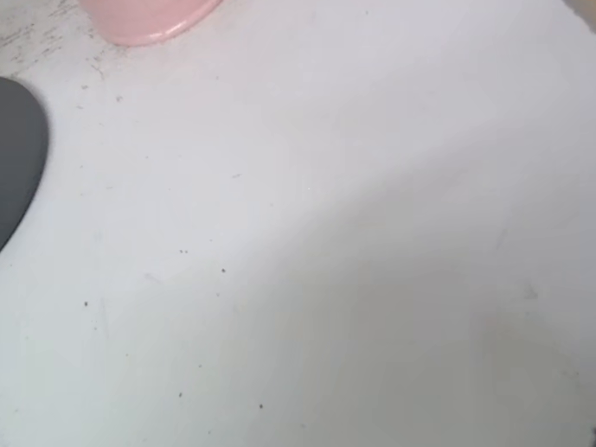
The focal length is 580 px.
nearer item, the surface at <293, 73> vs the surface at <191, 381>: surface at <191, 381>
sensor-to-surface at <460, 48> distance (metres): 0.237
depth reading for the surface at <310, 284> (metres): 0.211
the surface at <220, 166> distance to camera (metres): 0.246
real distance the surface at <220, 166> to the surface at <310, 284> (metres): 0.066
